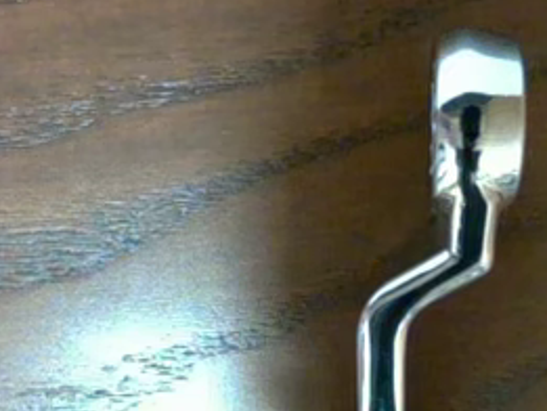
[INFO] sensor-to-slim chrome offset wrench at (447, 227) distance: 3in
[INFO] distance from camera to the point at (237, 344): 4in
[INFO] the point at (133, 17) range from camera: 3in
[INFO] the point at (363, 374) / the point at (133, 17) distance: 2in
